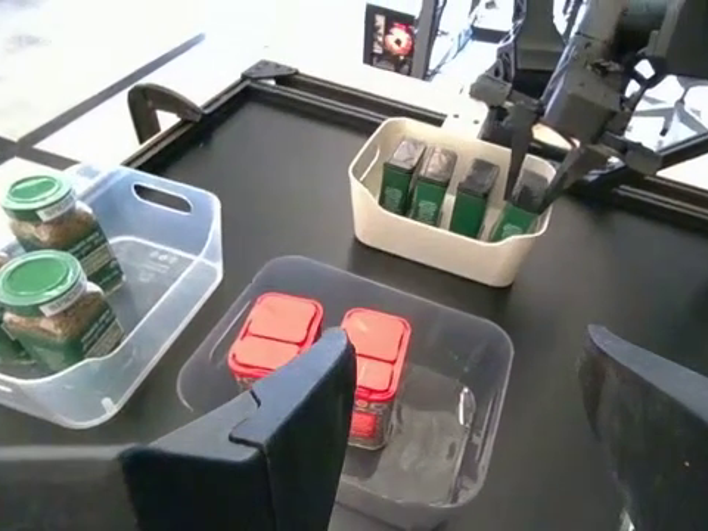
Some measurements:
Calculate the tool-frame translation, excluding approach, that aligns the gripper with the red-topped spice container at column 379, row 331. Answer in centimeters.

Move the gripper 4.0 centimeters to the left and 9.5 centimeters down.

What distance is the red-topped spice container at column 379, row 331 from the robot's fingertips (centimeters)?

22.2 centimeters away.

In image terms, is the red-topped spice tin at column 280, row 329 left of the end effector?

Yes.

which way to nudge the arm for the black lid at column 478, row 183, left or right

The answer is right.

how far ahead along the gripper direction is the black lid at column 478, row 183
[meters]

Close to 0.373 meters.

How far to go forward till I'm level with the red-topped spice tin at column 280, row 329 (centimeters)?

About 18.8 centimeters.

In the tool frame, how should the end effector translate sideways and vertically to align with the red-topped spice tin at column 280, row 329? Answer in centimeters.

The sideways and vertical offset from the gripper's axis to the red-topped spice tin at column 280, row 329 is 10.4 centimeters to the left and 9.0 centimeters down.

